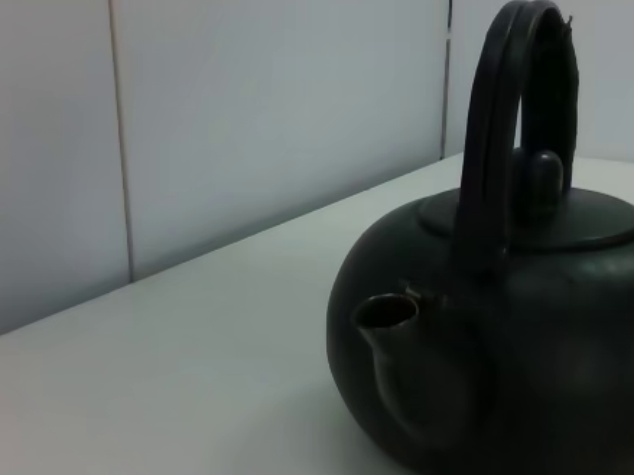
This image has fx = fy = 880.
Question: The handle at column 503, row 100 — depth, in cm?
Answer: The handle at column 503, row 100 is at a depth of 25.9 cm.

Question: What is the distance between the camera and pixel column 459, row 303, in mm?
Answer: Seen from the camera, pixel column 459, row 303 lies at a depth of 265 mm.

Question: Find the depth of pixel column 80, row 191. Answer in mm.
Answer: The distance between the lens and pixel column 80, row 191 is 476 mm.

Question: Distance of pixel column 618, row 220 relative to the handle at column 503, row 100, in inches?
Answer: The distance from the handle at column 503, row 100 to pixel column 618, row 220 is 2.5 in.

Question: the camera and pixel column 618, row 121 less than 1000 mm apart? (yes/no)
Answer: Yes.

